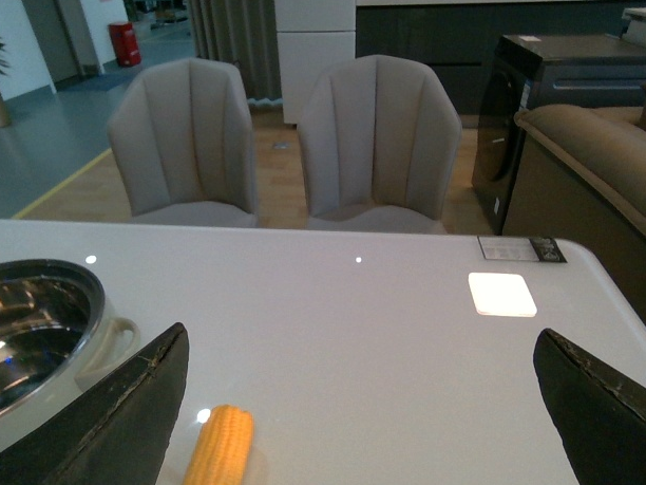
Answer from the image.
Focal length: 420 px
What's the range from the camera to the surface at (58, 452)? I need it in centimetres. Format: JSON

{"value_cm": 6.2}

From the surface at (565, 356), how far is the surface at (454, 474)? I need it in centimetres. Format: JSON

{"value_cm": 39.2}

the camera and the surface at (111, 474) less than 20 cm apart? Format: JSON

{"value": true}

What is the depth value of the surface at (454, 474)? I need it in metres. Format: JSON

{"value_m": 0.412}

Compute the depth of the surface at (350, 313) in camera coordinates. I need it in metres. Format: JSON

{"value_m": 0.619}

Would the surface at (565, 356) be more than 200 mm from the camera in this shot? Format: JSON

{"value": false}

